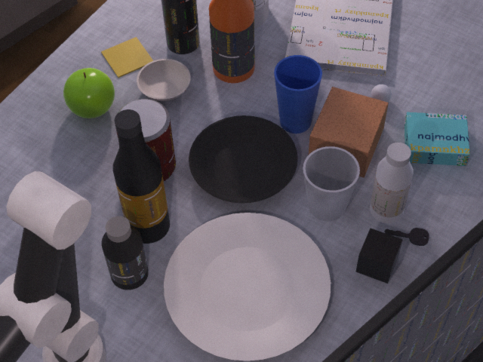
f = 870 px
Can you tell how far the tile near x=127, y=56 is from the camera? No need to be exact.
about 1.4 metres
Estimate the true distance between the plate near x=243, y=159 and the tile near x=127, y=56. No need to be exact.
about 0.3 metres
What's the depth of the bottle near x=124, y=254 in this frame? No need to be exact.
about 1.1 metres
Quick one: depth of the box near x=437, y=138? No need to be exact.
about 1.2 metres
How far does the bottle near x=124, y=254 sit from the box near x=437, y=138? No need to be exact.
about 0.5 metres
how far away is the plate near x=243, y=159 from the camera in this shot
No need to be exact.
about 1.3 metres
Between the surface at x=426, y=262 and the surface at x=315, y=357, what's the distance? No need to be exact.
about 0.2 metres
